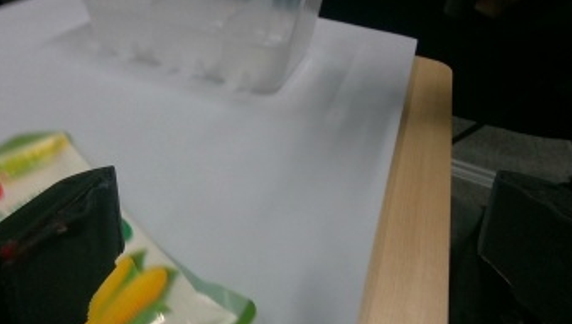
Query: What's the depth of the spot at (132, 259) in this frame?
Result: 0.172 metres.
Query: Please determine how far apart the corn snack bag at (137, 304) and the spot at (132, 259) are.
Result: 0.024 metres.
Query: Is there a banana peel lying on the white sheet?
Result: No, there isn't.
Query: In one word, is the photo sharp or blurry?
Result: Blurry
Query: Estimate the distance between the camera and the corn snack bag at (137, 304).
Result: 0.156 metres.
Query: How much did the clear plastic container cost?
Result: Can't tell from the photo.
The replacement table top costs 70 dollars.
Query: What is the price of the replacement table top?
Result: 70 dollars
